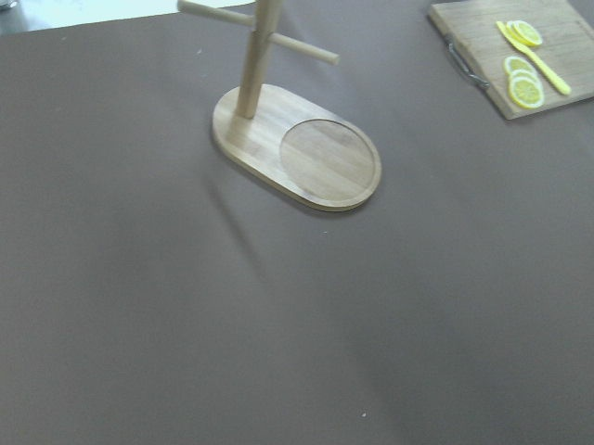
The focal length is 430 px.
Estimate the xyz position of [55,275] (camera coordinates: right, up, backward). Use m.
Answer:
(-0.223, -0.047, -0.396)

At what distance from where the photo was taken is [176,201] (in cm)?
45.9

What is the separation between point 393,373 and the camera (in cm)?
42.8

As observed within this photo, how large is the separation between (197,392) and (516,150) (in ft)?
1.76

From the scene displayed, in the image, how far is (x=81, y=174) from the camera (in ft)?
1.47

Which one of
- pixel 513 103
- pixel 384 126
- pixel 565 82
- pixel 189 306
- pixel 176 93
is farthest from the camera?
pixel 565 82

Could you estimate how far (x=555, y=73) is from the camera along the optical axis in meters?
0.70

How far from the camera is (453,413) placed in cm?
42.3

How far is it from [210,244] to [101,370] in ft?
0.50

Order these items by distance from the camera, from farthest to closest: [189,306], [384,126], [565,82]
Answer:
[565,82], [384,126], [189,306]

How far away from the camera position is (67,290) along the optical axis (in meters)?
0.39

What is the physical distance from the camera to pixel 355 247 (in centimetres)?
48.6

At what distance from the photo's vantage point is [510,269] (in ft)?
1.71

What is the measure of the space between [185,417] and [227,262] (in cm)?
14.8

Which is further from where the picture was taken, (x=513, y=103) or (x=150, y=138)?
(x=513, y=103)

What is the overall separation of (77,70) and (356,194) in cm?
36.0

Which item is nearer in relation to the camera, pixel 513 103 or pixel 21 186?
pixel 21 186

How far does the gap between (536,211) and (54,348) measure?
1.909ft

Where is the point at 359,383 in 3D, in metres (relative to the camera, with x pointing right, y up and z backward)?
(0.060, -0.153, -0.416)

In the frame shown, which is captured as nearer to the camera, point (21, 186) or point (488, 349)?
point (21, 186)

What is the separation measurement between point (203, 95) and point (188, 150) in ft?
0.28

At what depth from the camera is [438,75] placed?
661 mm

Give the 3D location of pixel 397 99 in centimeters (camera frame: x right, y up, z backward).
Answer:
(14.3, 17.9, -61.4)
